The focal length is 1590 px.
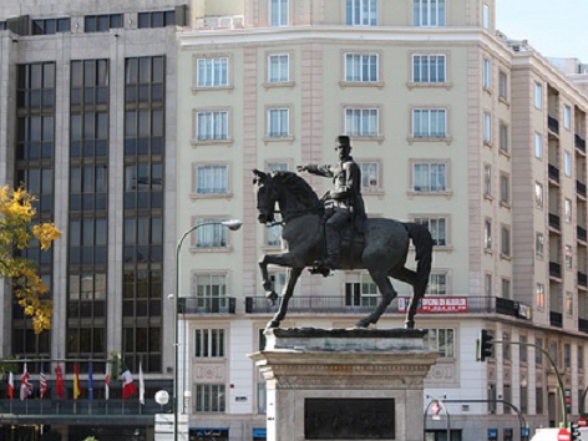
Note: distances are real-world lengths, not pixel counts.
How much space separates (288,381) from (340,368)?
1054 mm

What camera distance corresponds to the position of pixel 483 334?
7042cm

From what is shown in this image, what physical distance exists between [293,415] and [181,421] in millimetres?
22008

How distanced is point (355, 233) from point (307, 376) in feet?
10.5

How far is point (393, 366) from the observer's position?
102 ft

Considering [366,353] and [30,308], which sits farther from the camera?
[30,308]

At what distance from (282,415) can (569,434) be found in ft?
101

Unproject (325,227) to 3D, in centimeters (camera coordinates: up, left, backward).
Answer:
(-14, -64, -3203)

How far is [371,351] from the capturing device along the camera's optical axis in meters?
31.0

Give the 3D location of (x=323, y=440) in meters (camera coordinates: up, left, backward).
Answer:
(-4.26, -0.57, -30.83)

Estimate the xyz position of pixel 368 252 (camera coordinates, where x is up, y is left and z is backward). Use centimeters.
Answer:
(-64, -150, -3226)

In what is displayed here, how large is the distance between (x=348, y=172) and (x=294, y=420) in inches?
203

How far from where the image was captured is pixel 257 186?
32.2 meters

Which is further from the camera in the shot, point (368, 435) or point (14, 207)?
point (14, 207)

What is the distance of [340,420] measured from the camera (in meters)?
31.0

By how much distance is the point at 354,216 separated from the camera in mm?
32286

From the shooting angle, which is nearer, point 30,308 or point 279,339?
point 279,339

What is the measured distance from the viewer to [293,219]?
32.2 m

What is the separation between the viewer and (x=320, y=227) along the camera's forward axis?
1261 inches

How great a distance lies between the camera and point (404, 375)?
3116 cm

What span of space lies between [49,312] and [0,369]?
9.82 feet
